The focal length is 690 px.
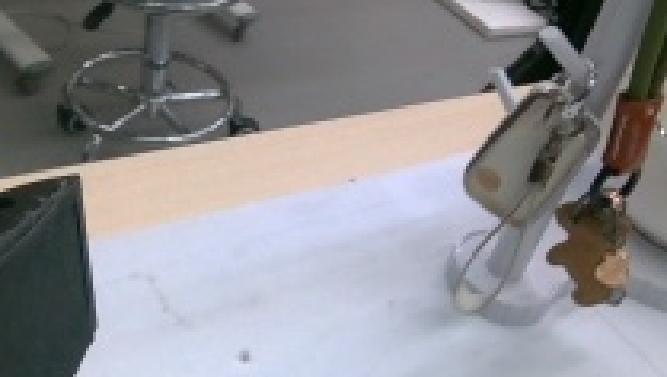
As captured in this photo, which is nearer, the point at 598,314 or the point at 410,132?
the point at 598,314

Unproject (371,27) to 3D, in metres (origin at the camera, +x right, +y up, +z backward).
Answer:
(0.113, 0.472, -2.011)

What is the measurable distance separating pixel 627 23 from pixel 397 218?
17.7cm

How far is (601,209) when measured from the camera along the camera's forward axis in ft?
1.058

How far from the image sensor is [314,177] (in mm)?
440

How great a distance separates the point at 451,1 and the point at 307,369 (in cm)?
204.6

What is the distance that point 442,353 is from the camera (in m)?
0.339

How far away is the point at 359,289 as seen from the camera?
35.9 centimetres

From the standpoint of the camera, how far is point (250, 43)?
5.917 ft

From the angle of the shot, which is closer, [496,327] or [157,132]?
[496,327]

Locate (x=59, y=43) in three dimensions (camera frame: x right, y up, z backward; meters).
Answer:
(-0.641, 0.340, -1.599)

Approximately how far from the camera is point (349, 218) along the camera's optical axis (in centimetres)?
39.9

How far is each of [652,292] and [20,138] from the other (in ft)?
4.034

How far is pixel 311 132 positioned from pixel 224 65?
1260mm

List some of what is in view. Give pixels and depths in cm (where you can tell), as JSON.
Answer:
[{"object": "small brown bear-shaped charm", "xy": [588, 253], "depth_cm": 34.0}, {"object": "silver tag", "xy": [521, 161], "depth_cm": 31.0}, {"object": "green cord", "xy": [662, 30]}]

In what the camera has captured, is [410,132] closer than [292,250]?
No

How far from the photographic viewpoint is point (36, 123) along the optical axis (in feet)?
4.492

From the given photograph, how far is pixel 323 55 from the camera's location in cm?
183.2
